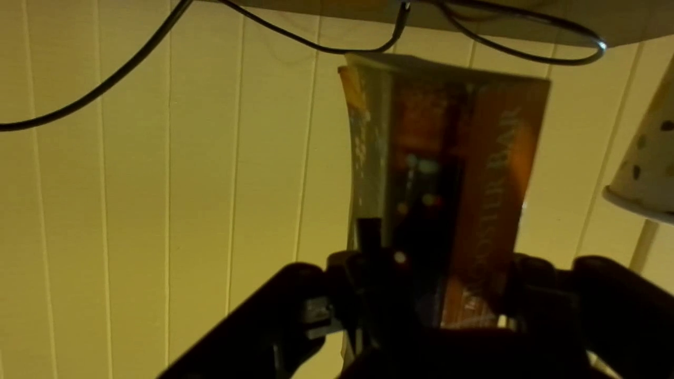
Between the book at x=464, y=157 and the panelled wall at x=199, y=185, the lens is nearest to the book.
The straight-line distance between the book at x=464, y=157 and the panelled wall at x=199, y=185 is 0.409 meters.
The spot at x=170, y=127 appears at a camera distance of 0.449 meters.
Out of the spot at x=472, y=290 and the spot at x=38, y=322, the one further from the camera is the spot at x=38, y=322.
